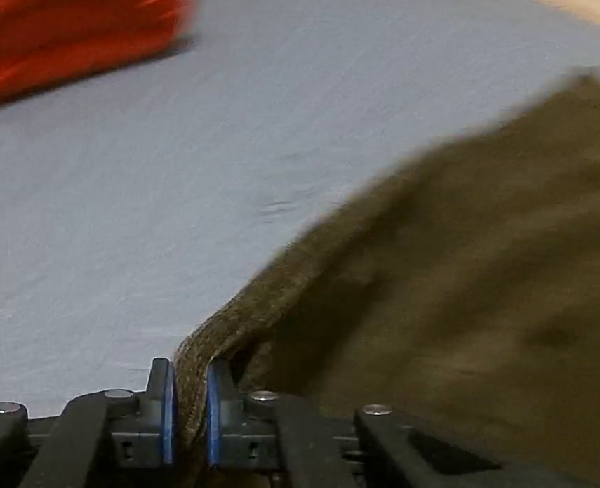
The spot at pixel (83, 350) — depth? 32.8 cm
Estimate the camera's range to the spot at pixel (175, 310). 36.2 cm
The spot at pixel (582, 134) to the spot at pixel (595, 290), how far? 28.5 cm
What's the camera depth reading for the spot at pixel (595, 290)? 35.1 cm
